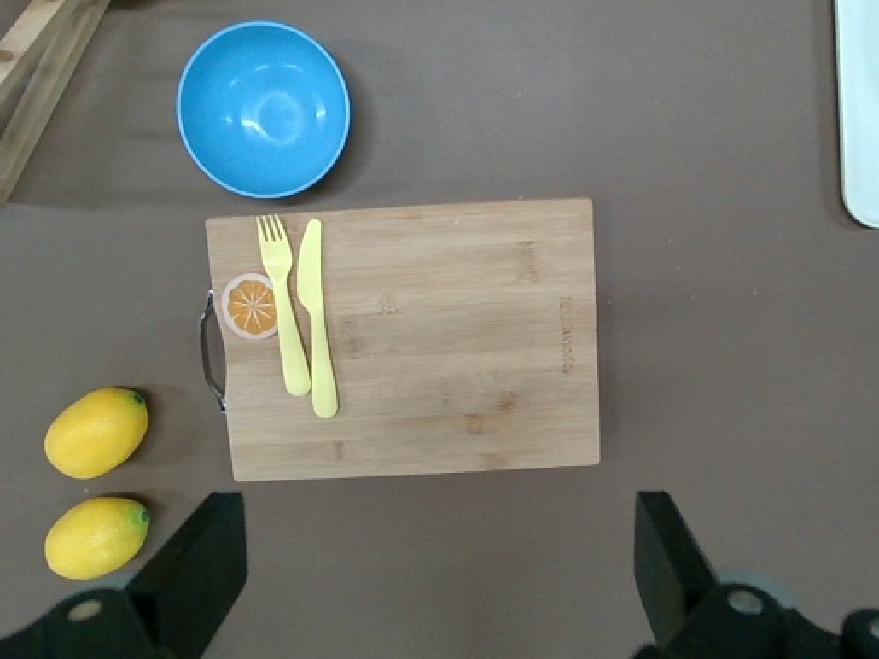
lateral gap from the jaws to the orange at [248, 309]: Left: 19 cm
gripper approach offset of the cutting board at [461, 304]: 40 cm
